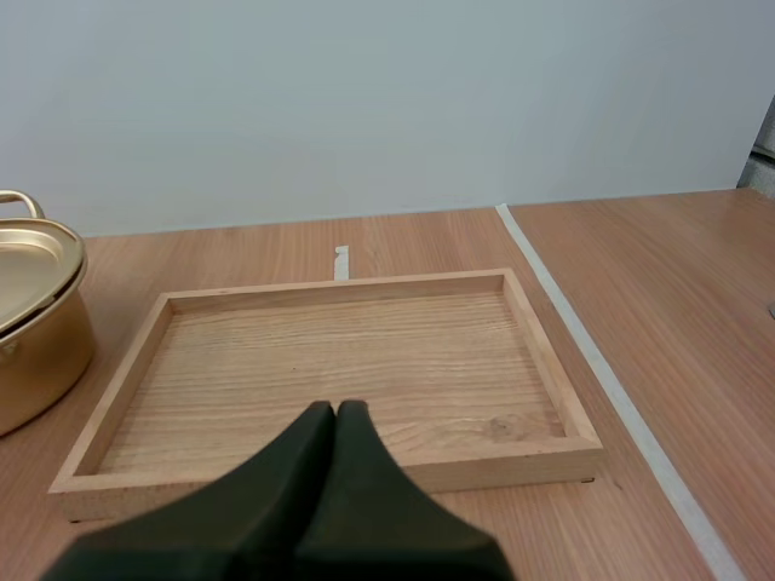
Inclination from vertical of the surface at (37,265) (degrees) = 85°
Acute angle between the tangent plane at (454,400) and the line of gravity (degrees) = 90°
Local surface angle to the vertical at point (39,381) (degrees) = 11°
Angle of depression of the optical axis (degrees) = 35°
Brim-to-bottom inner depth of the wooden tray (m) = 0.016 metres
